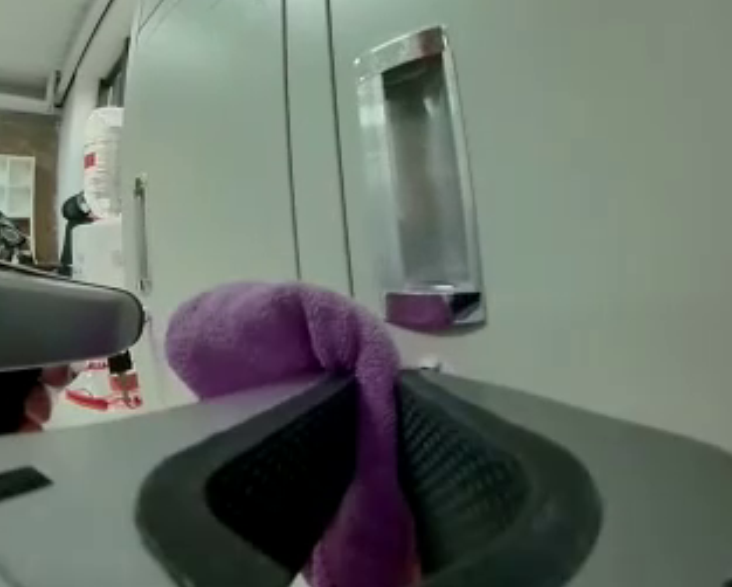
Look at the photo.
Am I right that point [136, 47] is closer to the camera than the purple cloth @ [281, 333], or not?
No

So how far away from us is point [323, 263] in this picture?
15.1 centimetres

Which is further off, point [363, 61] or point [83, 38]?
Point [83, 38]

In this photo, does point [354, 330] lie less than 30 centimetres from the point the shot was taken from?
Yes

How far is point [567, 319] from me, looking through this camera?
9.6 centimetres

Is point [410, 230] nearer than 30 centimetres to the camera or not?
Yes

